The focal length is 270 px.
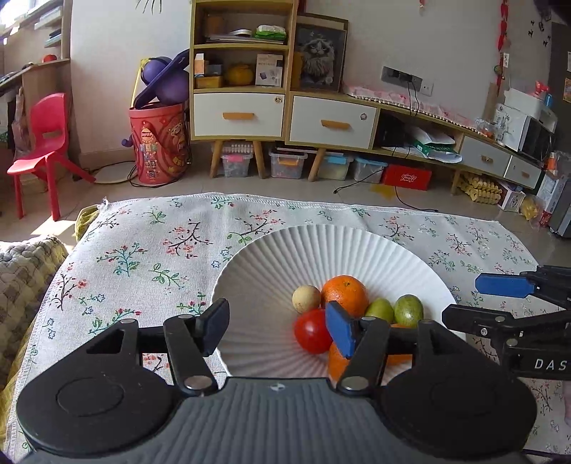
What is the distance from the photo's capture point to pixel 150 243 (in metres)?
0.274

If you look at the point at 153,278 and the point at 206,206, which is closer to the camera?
the point at 153,278

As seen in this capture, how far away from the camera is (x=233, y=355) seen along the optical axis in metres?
0.158

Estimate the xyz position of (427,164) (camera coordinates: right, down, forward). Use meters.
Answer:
(0.794, -0.426, 1.208)

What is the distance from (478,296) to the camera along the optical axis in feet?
0.873

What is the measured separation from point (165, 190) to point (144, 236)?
0.873 m

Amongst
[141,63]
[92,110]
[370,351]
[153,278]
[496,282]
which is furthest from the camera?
[92,110]

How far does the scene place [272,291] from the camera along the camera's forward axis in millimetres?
226

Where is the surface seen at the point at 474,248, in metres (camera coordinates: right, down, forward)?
(0.325, 0.007, 0.353)

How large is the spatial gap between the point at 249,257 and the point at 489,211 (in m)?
1.688

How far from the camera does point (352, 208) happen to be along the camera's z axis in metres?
0.382

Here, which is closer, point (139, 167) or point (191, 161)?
point (139, 167)

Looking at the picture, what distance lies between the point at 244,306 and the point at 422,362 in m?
0.154

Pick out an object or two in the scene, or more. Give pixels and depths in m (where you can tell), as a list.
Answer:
- white ribbed plate [321,250]: 0.263 m
- knitted cushion [25,271]
- red tomato [311,330]: 0.184 m
- tan round fruit [306,299]: 0.209 m

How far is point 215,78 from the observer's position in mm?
875

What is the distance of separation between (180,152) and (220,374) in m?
1.101

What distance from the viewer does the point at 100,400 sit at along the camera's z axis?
0.146ft

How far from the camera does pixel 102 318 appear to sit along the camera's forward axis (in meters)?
0.196
